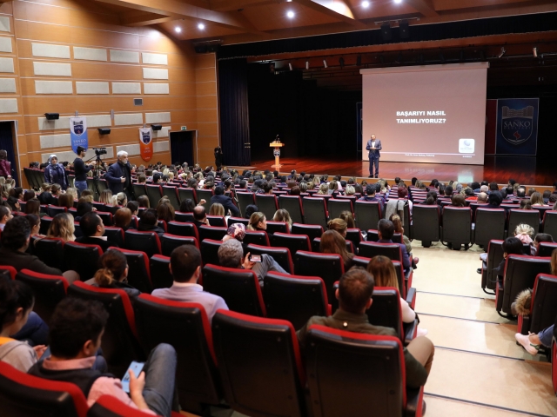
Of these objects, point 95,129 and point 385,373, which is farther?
point 95,129

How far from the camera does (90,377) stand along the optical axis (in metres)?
1.75

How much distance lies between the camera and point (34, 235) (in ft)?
14.7

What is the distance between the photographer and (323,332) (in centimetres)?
211

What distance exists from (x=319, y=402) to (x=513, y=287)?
259 cm

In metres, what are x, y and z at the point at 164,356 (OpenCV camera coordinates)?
(-0.50, 0.65, 2.13)

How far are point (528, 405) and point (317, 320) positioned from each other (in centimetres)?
163

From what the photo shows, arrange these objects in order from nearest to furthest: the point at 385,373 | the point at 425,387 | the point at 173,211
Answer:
the point at 385,373, the point at 425,387, the point at 173,211

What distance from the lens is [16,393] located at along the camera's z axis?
5.15ft

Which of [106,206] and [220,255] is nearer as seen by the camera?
[220,255]

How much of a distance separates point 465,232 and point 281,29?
11221mm

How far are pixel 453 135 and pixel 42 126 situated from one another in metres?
13.2

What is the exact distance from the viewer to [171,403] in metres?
2.09

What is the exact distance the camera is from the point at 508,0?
12131 mm

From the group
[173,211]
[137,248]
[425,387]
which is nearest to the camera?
[425,387]

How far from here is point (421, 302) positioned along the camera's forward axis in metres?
4.87

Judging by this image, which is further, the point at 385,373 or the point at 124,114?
the point at 124,114

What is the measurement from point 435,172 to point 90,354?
1464 cm

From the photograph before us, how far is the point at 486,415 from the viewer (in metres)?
2.89

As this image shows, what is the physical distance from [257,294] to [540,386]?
6.47 ft

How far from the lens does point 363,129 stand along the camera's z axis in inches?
728

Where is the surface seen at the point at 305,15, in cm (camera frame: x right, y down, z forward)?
(82, -584, 1463)

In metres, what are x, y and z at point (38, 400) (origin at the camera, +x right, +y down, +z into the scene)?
(-0.76, 0.61, 1.53)
